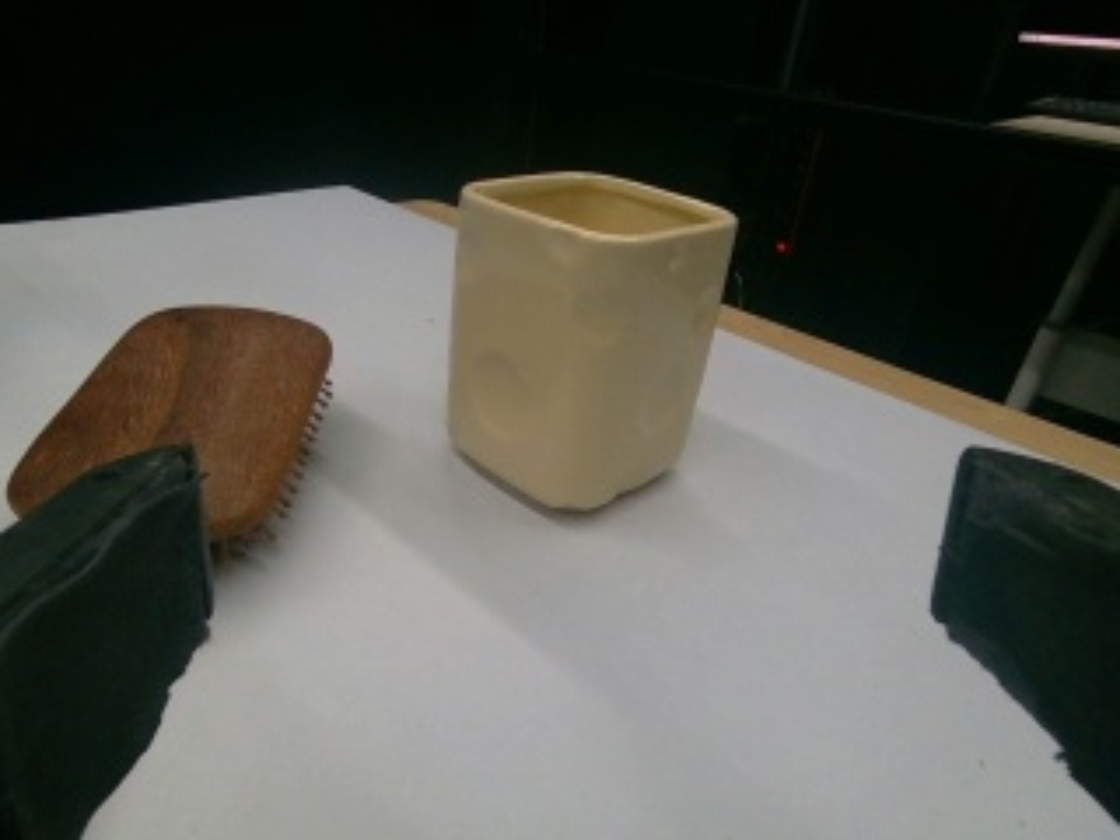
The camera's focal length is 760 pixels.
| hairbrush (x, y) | (183, 404) |
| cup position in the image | (579, 330) |
